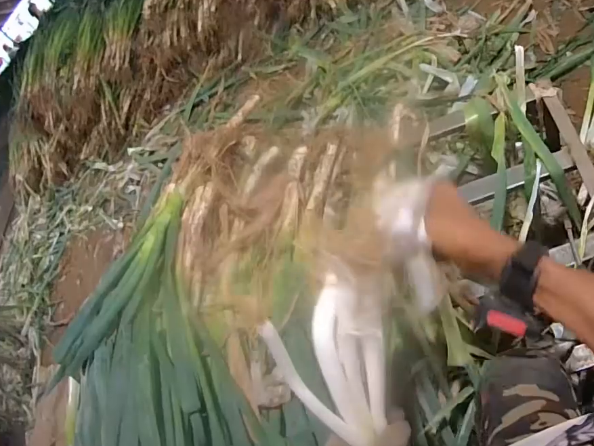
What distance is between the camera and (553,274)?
0.31 m

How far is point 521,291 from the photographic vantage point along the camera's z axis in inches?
12.91

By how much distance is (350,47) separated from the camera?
1.38 m

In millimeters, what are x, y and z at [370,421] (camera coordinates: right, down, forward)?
(62, 189, 361)

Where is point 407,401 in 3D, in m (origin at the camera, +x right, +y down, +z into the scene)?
(0.153, 0.269, 0.567)

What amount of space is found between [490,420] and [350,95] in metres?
0.99

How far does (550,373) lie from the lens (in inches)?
13.78

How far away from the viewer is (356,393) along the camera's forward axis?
362mm

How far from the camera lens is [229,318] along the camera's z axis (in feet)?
2.14

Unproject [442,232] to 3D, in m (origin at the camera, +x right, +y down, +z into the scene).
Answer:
(0.134, 0.010, 0.368)

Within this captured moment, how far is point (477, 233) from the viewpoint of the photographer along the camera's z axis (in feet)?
1.15

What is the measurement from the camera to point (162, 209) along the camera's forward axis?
75.9 centimetres

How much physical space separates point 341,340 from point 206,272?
1.383 ft

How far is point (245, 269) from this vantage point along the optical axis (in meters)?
0.73
